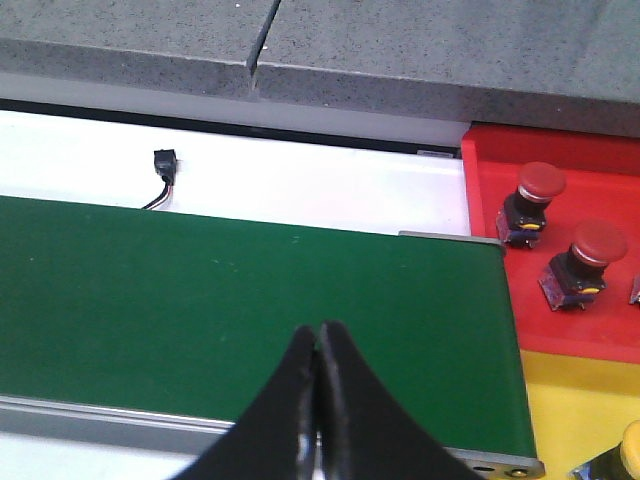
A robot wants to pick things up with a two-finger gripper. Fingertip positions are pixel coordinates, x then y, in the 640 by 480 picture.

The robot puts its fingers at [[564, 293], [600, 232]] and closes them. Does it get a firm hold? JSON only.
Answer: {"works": true}

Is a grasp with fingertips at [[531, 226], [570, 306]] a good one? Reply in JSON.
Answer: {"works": false, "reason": "slips"}

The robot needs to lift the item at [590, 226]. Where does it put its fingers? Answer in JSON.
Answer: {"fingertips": [[541, 260], [629, 267]]}

